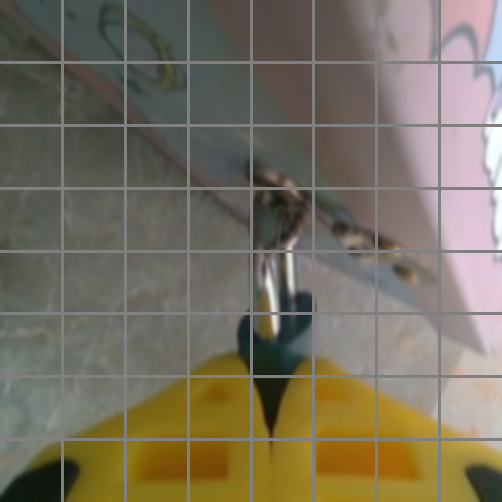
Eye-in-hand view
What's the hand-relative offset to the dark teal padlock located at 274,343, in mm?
right 1 mm, up 8 mm, forward 3 mm

